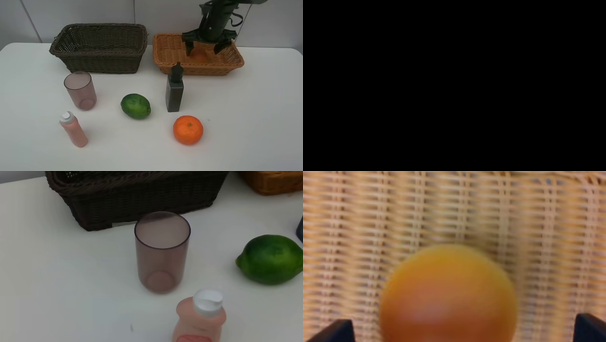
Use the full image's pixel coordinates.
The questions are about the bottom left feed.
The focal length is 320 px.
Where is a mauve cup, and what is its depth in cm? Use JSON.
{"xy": [162, 251], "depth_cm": 37.2}
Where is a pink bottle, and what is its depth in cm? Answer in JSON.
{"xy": [200, 327], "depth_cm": 33.0}
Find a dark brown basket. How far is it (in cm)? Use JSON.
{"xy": [139, 193], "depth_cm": 48.8}
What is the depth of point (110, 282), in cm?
47.8
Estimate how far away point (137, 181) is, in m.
0.460
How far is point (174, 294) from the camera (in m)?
0.460
